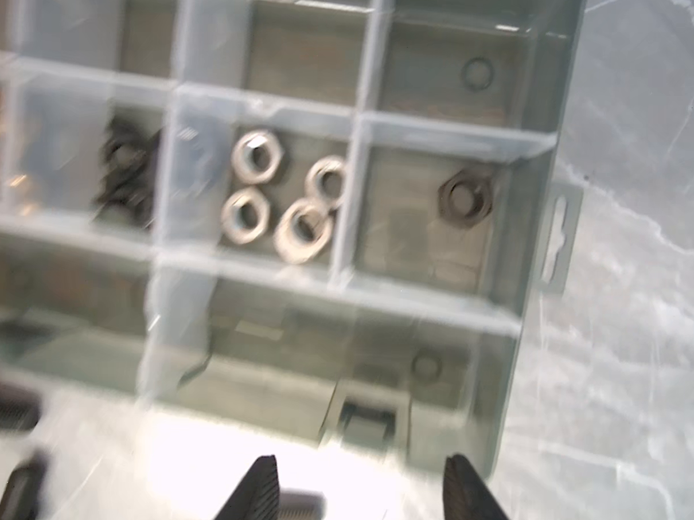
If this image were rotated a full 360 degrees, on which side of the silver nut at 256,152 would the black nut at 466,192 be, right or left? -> right
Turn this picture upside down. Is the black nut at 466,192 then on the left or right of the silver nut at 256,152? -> left
